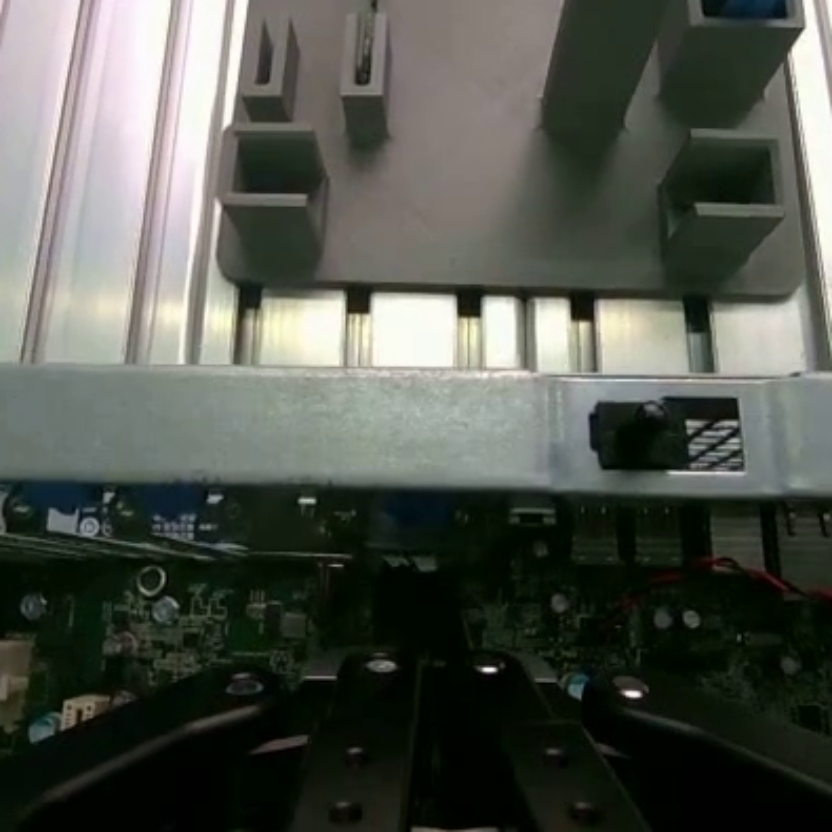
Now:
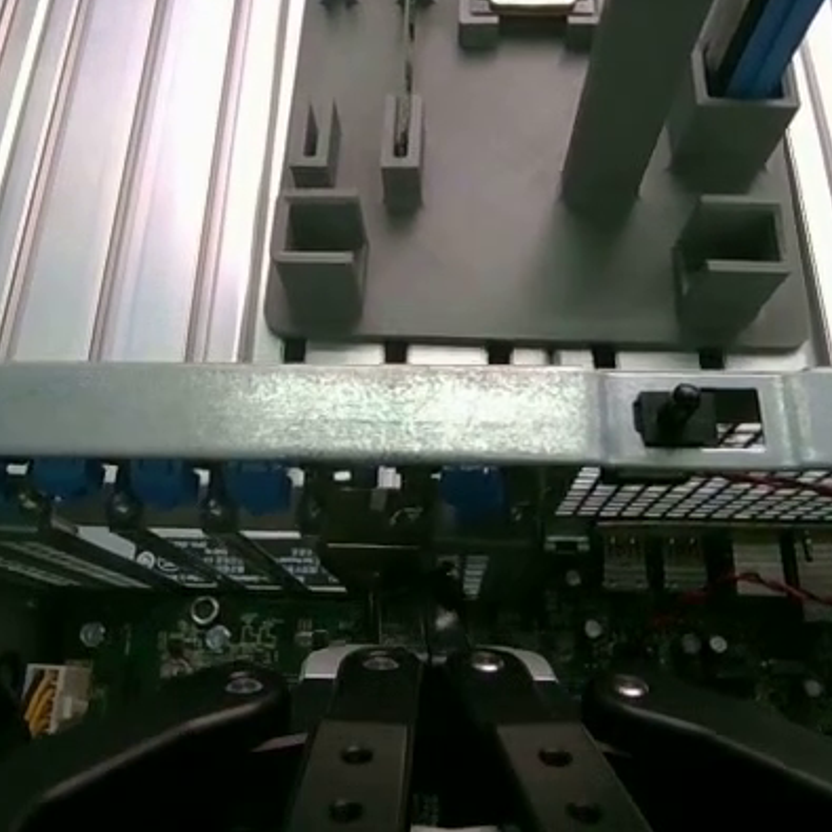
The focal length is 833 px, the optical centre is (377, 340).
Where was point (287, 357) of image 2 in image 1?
[240, 311]
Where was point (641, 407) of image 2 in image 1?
[598, 421]
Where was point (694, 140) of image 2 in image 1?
[685, 65]
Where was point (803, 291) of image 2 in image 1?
[798, 234]
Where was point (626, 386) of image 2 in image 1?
[582, 394]
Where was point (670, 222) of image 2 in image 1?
[657, 156]
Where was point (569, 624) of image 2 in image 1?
[535, 596]
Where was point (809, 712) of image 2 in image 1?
[784, 688]
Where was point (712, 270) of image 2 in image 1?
[701, 214]
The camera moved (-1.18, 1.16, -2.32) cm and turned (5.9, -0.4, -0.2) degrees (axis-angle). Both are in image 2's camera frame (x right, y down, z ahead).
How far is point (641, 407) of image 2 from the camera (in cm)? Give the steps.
Same point in image 1: (598, 421)
Lens distortion: small
Without the rotation = (598, 421) rotated by (-5.9, 0.4, 0.2) degrees = (607, 510)
Parallax in y = 510 - 407 = 103 px
Pixels from centre = 510 - 340 = 170 px
Depth = (focal length * move down - pixels from centre * move ahead) / parallax = (833 * 1.16 - 170 * (-2.32)) / 103 = (966.28 - (-394.4)) / 103 = 1360.68 / 103 = 13.2 cm
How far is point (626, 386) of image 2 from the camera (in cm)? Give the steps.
Same point in image 1: (582, 394)
Lens distortion: small
Without the rotation = (582, 394) rotated by (-5.9, 0.4, 0.2) degrees = (590, 482)
Parallax in y = 482 - 386 = 96 px
Pixels from centre = 482 - 340 = 142 px
Depth = (focal length * move down - pixels from centre * move ahead) / parallax = (833 * 1.16 - 142 * (-2.32)) / 96 = (966.28 - (-329.44)) / 96 = 1295.72 / 96 = 13.5 cm
